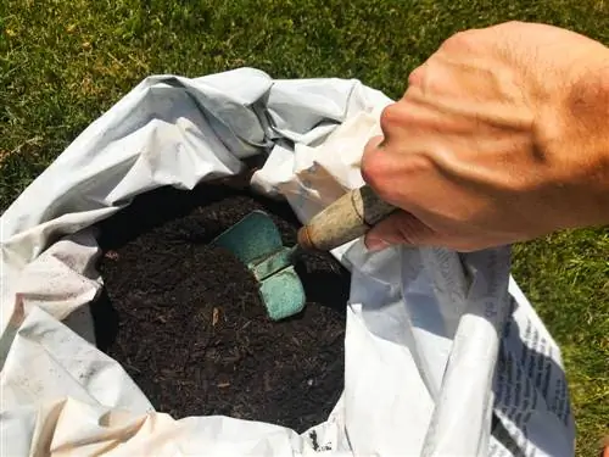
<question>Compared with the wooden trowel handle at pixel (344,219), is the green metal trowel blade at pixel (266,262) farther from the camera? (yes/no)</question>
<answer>Yes.</answer>
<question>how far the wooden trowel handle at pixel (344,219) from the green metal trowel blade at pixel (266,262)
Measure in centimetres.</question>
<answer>Approximately 17.6 centimetres.</answer>
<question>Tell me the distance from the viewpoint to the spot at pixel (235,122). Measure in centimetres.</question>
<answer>Approximately 110.9 centimetres.</answer>
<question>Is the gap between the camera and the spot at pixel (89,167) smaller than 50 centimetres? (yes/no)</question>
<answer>No.</answer>
